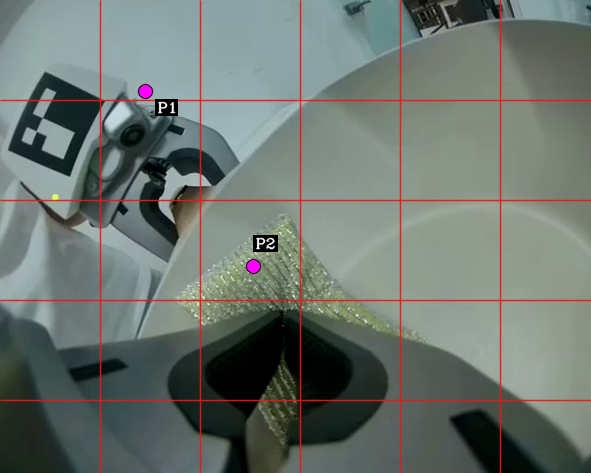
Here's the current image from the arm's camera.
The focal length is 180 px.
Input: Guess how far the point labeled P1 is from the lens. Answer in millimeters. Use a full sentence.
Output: From where the picture was taken, the point labeled P1 is about 502 millimetres away.
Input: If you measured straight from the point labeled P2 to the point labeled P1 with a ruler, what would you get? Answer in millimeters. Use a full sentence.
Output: The point labeled P2 and the point labeled P1 sit about 1040 millimetres from each other.
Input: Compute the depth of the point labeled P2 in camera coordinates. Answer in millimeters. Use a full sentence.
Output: By my estimate, the point labeled P2 is 105 millimetres from the camera.
